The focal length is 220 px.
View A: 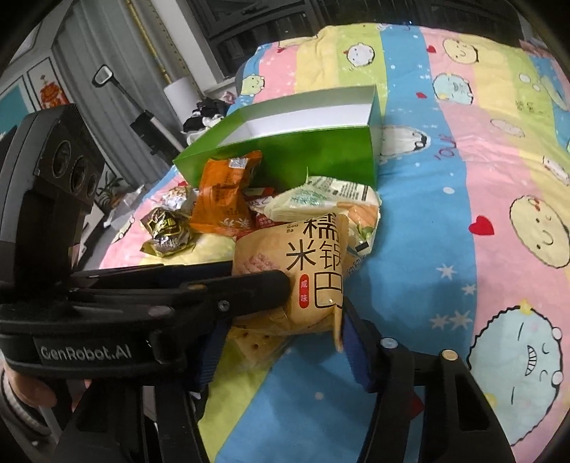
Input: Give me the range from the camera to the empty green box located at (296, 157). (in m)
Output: 0.205
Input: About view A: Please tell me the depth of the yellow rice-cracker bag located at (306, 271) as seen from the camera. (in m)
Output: 0.108
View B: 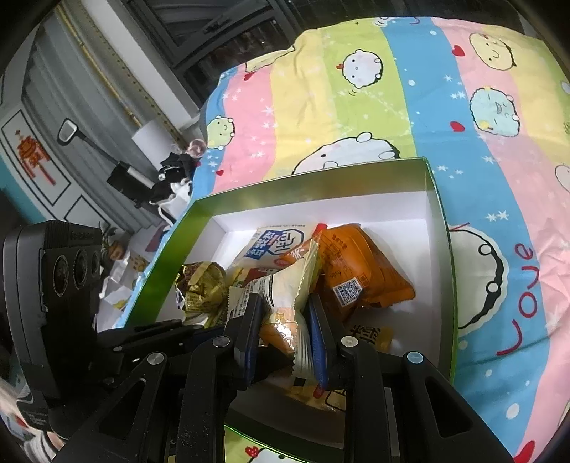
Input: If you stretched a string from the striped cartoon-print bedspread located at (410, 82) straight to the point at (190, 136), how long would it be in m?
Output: 1.151
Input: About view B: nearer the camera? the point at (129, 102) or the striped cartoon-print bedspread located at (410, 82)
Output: striped cartoon-print bedspread located at (410, 82)
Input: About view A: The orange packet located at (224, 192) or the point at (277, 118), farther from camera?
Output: point at (277, 118)
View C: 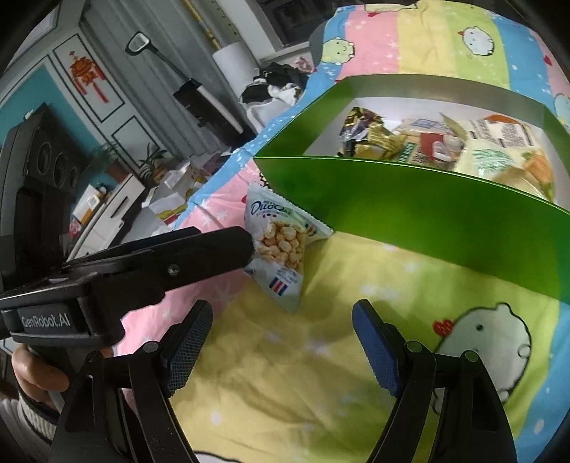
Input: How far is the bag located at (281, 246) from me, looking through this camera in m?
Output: 0.140
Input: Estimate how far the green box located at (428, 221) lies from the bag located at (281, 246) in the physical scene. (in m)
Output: 0.091
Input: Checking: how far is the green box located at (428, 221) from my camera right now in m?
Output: 0.103
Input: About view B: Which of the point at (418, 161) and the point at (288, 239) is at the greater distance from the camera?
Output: point at (288, 239)
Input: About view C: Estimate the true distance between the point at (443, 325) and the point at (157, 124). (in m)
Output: 2.314
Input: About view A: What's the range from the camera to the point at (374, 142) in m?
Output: 0.181
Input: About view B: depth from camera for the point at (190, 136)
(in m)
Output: 1.059
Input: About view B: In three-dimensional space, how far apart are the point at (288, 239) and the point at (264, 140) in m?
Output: 0.262
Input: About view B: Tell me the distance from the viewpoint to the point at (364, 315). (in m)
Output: 0.153
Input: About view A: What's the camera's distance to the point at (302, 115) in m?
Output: 0.346
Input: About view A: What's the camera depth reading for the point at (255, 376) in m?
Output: 0.124
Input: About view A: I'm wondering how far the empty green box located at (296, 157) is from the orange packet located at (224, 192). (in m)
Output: 0.078
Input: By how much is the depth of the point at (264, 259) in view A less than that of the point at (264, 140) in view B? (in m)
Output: 0.273
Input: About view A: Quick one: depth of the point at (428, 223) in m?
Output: 0.158
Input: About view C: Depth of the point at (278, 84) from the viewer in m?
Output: 0.433
